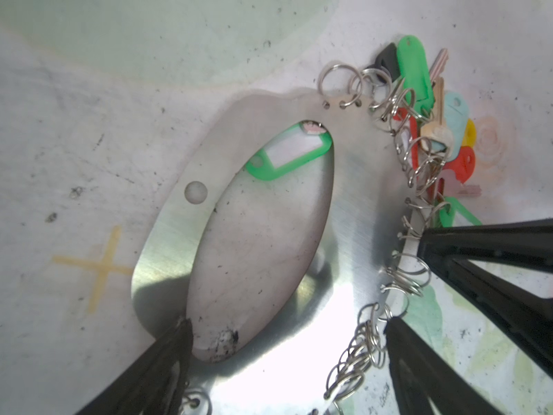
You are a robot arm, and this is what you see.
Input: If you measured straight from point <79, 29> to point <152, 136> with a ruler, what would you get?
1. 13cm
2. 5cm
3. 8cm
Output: 2.
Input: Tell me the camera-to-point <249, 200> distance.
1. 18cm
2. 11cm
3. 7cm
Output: 2.
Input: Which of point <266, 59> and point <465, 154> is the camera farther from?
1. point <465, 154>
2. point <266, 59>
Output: 1.
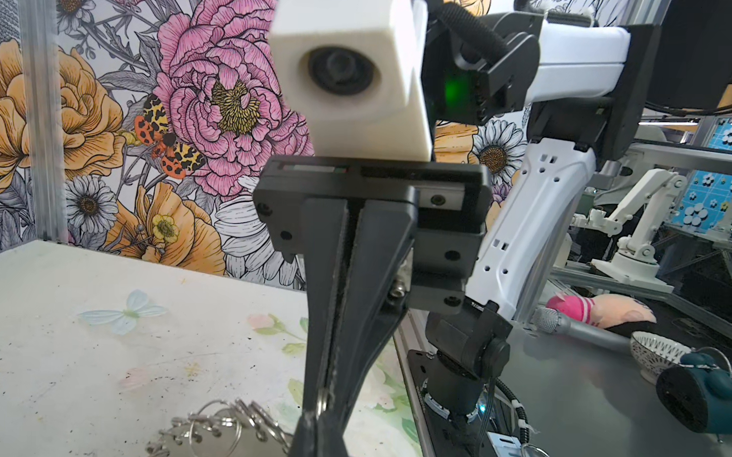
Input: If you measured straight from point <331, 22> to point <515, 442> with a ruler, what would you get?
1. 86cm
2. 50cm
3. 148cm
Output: 2.
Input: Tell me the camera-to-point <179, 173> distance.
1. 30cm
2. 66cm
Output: 2.
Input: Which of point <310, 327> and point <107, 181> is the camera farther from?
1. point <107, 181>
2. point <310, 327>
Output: 1.
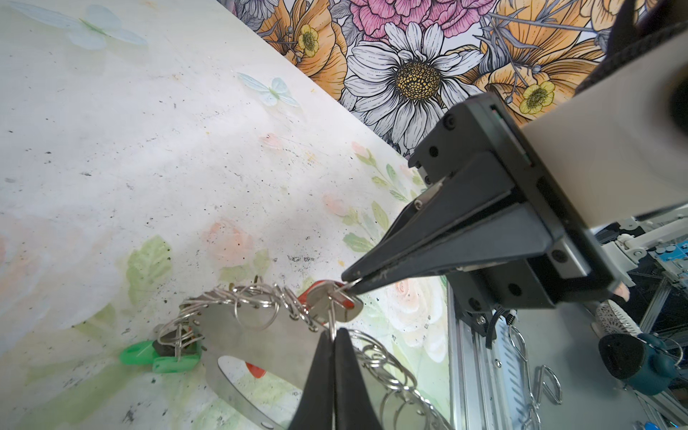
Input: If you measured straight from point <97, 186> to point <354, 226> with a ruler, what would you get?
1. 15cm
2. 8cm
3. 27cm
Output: 3.
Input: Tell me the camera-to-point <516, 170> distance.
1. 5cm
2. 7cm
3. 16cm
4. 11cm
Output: 4.
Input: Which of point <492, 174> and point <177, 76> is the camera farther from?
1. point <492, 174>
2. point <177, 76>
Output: 2.
